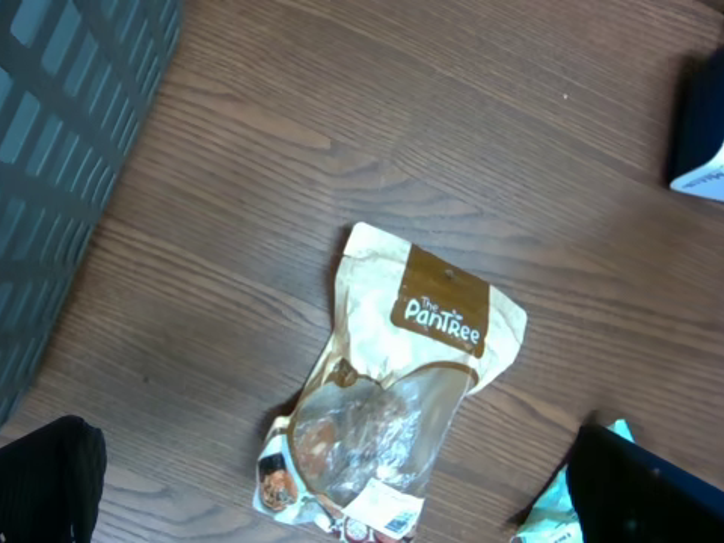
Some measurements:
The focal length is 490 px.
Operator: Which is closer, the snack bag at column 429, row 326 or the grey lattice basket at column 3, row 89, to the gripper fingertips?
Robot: grey lattice basket
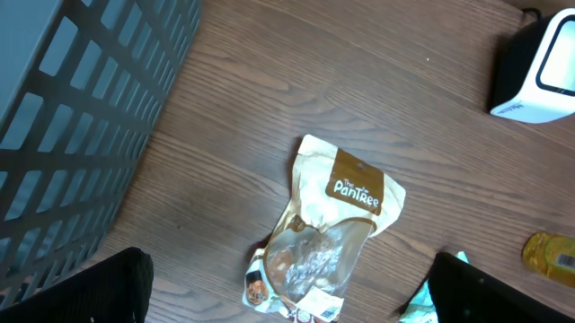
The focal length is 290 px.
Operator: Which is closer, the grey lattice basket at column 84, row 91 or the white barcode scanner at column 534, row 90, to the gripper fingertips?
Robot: grey lattice basket
